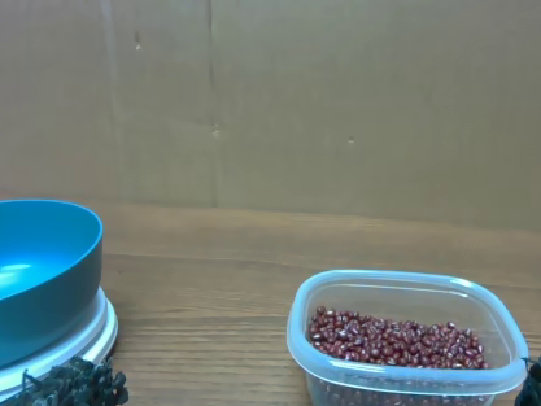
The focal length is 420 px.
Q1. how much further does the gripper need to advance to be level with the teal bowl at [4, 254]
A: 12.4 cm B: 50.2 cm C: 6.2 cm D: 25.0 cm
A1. D: 25.0 cm

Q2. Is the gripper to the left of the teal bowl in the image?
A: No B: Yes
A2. A: No

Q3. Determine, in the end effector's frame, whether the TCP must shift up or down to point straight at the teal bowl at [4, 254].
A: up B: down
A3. B: down

